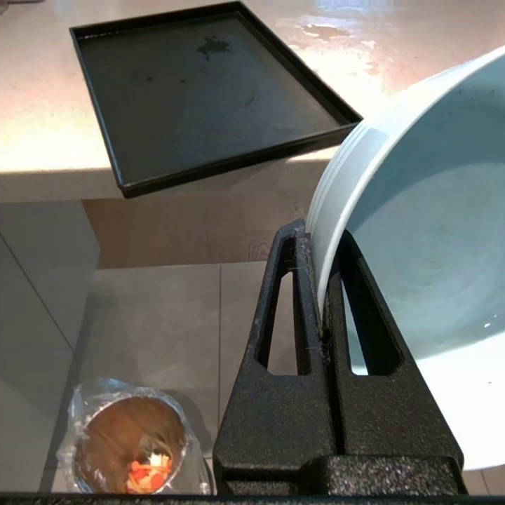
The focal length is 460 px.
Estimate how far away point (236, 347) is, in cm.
125.3
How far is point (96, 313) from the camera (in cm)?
133.2
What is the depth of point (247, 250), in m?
1.496
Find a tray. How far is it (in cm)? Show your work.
Position in the image: (212, 102)
Edges: (96, 114), (301, 61)
Size in pixels = √((301 − 96)² + (114 − 61)²) = 212 px
Real size ≈ 24.6 cm
Distance = focal length × real size / size in pixels = 460 × 24.6 / 212 = 53.4 cm
